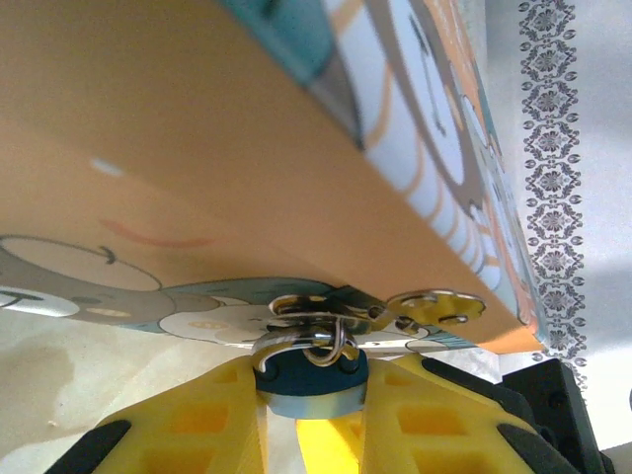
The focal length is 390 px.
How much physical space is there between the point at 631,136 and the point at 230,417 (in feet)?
2.175

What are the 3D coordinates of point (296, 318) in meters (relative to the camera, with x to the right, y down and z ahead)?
(-0.003, 0.016, 0.082)

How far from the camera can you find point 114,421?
0.064 m

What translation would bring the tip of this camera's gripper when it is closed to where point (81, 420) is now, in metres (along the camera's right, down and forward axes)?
(-0.061, 0.013, 0.008)

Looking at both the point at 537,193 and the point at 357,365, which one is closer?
the point at 357,365

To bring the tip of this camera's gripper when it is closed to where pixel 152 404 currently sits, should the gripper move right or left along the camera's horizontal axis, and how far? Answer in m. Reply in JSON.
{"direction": "left", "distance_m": 0.029}

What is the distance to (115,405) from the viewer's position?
109 millimetres

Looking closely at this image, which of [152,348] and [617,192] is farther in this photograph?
[617,192]

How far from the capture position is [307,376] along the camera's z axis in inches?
3.31

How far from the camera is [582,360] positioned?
0.561m

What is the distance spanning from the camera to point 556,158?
1.874ft

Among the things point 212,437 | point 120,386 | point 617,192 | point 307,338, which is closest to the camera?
point 212,437

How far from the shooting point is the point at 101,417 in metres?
0.106

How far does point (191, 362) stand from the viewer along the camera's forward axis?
5.12 inches

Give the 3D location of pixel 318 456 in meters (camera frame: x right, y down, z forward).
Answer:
(0.002, 0.060, 0.107)

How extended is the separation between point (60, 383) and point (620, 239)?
0.659 m

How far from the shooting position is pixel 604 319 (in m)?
0.545

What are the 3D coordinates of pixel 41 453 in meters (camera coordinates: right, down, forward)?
(-0.065, 0.052, 0.094)

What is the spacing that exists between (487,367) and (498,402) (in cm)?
43.1

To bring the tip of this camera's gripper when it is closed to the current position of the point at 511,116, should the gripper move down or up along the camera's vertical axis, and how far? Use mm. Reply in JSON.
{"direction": "up", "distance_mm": 229}

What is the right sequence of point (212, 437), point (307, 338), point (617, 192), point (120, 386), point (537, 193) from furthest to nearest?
1. point (537, 193)
2. point (617, 192)
3. point (120, 386)
4. point (307, 338)
5. point (212, 437)

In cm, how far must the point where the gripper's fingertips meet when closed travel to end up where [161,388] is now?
5.6

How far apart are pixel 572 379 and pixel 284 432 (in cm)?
11.6

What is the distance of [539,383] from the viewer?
143 millimetres

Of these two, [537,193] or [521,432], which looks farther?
[537,193]

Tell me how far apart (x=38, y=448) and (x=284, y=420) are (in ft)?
0.319
